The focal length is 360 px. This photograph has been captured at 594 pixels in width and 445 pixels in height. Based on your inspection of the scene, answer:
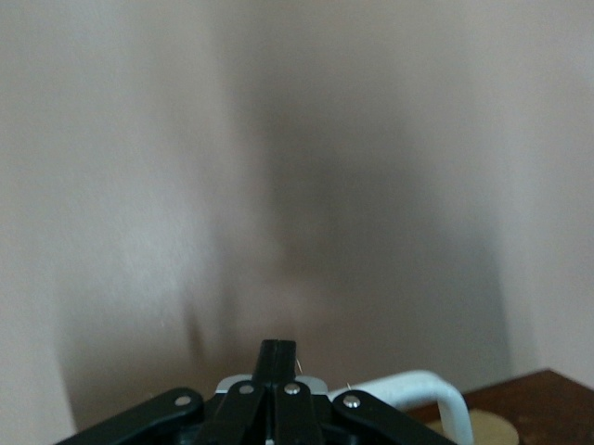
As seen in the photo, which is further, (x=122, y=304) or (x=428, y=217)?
(x=428, y=217)

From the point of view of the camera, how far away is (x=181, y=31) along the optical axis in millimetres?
262

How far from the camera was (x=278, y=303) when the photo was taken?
28.3cm

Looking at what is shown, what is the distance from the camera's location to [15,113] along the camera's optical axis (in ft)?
0.81

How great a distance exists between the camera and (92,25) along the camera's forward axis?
252 millimetres

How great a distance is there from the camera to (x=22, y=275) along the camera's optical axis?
0.25 metres

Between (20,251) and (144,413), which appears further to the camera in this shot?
(20,251)

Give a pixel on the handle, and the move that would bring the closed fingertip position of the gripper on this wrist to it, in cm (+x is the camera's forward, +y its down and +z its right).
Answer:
[419,386], offset (0.0, 1.1, 6.5)

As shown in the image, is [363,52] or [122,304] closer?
[122,304]

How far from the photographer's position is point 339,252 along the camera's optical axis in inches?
11.38

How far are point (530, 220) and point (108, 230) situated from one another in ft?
1.14

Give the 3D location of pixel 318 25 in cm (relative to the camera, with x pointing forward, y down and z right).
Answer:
(27.9, -15.7, 1.5)

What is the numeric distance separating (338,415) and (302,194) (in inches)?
7.68

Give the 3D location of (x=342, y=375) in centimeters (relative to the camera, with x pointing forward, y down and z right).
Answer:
(29.4, 12.3, 3.5)

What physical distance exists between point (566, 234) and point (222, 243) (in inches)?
12.02

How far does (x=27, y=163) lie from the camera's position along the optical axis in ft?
0.82

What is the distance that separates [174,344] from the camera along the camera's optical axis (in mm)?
271

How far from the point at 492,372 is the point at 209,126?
318 millimetres
